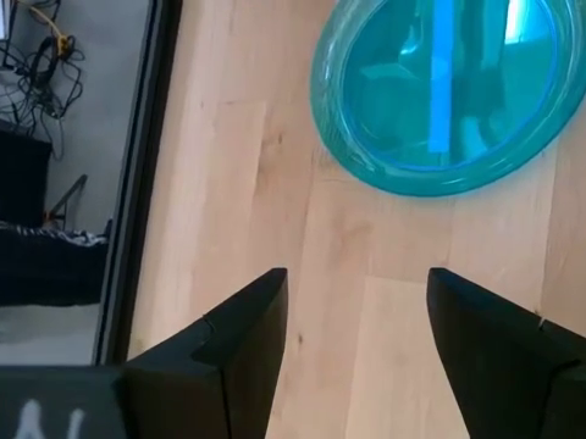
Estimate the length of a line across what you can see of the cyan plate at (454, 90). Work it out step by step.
True size: about 15.2 cm
Edges: (310, 98), (581, 98)
Apparent size = 581 - 310 = 271 px
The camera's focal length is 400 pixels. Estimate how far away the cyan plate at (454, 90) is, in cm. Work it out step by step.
Distance from the camera = focal length * true size / apparent size = 400 * 15.2 / 271 = 22.4 cm
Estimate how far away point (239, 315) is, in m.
0.08
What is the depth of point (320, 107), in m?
0.26
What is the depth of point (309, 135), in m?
0.27
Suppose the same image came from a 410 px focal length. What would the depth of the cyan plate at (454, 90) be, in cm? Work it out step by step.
Distance from the camera = focal length * true size / apparent size = 410 * 15.2 / 271 = 23.0 cm
